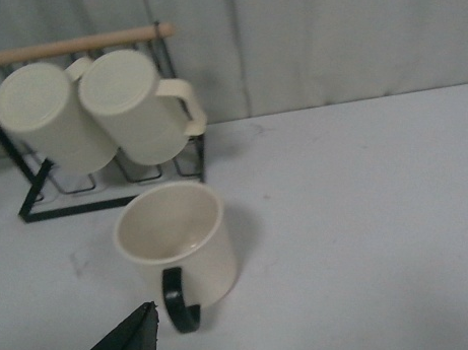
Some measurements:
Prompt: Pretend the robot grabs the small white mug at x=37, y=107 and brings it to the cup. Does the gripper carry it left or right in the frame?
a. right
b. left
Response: a

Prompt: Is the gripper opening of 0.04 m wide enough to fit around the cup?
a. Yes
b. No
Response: b

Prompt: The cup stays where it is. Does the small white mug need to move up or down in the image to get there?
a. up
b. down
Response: b

